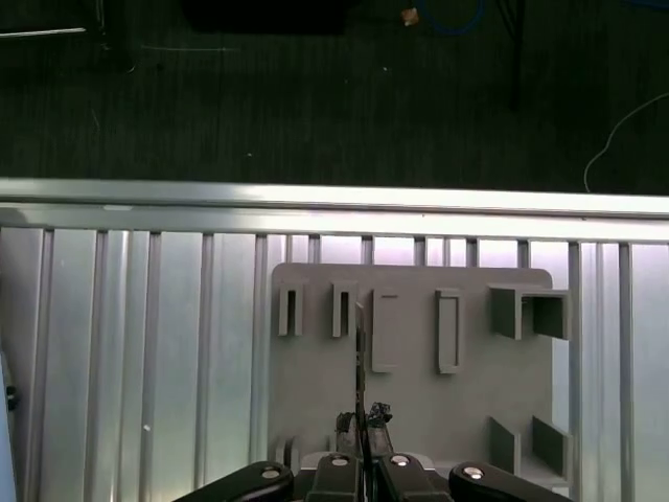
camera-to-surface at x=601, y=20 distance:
118 cm
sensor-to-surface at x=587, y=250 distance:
31 cm
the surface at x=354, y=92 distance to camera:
113 cm
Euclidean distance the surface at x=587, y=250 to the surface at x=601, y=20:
124 cm
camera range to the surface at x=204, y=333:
30 cm
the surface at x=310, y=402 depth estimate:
30 cm
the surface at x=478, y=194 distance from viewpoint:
31 cm
